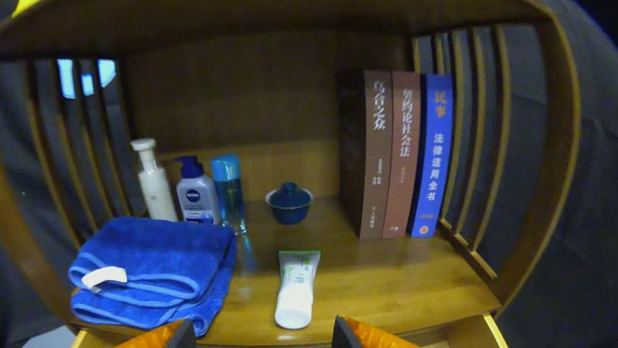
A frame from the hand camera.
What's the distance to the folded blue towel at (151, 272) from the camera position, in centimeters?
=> About 23.6 cm.
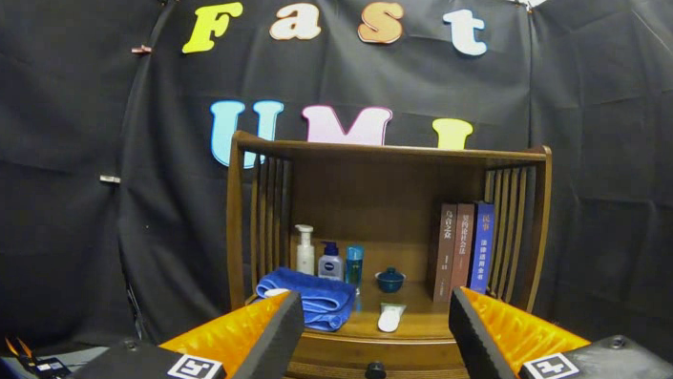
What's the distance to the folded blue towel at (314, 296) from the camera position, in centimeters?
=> About 57.0 cm.
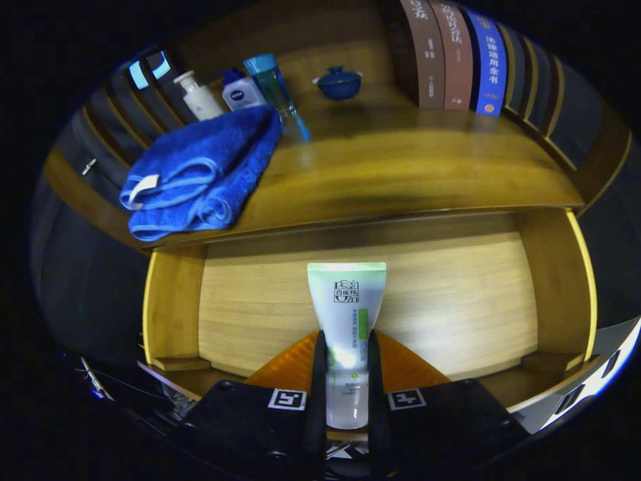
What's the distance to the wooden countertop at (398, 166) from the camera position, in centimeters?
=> About 17.1 cm.
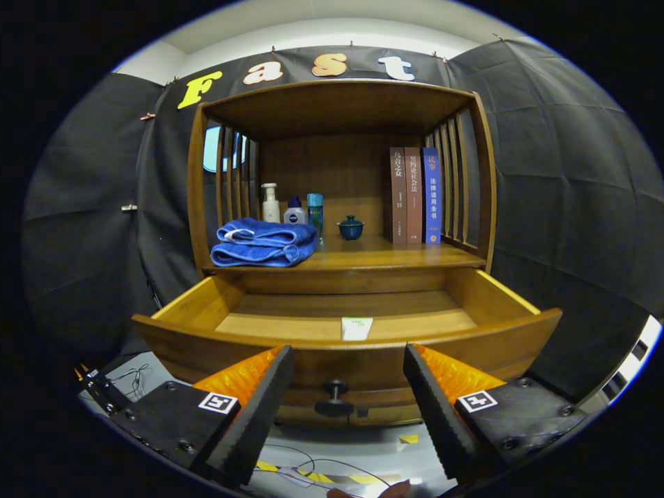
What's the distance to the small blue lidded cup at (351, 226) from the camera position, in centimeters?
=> About 56.9 cm.
